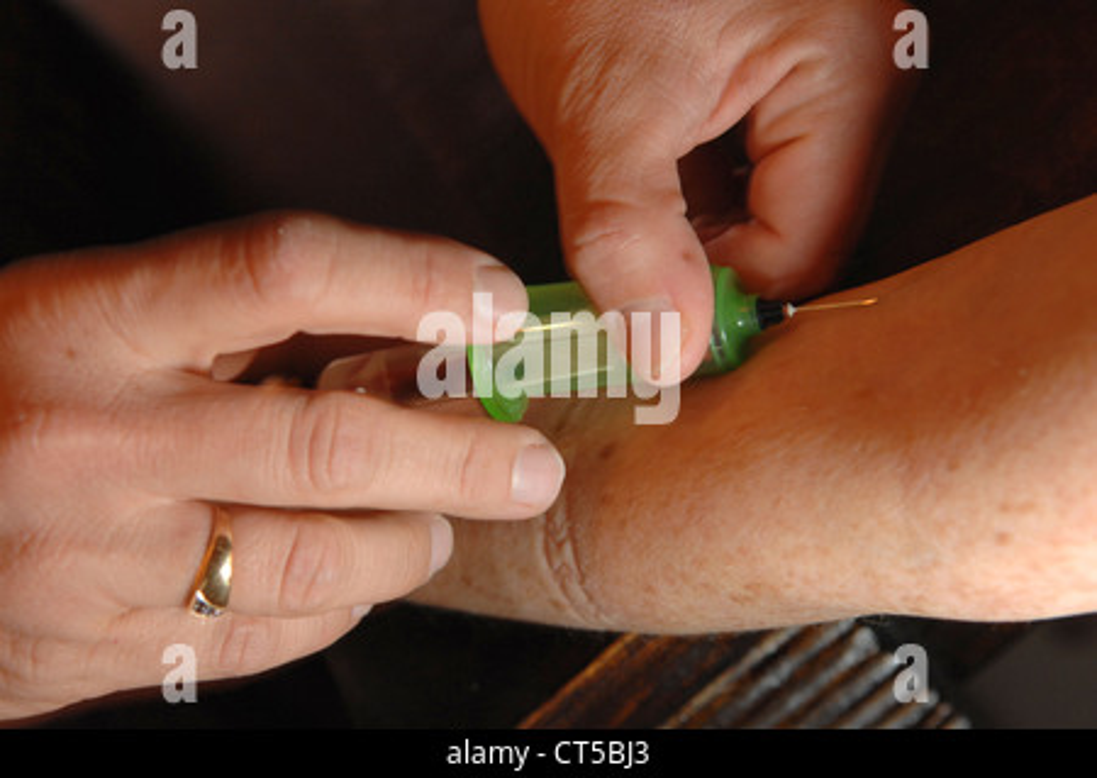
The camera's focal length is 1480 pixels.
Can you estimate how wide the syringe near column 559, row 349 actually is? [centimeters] 2.1 cm.
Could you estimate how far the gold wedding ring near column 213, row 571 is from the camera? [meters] 0.286 m.
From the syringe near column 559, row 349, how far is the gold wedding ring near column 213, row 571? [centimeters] 8.0 cm.
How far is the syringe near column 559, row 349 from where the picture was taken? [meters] 0.286 m.
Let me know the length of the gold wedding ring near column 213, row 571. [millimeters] 21 mm.
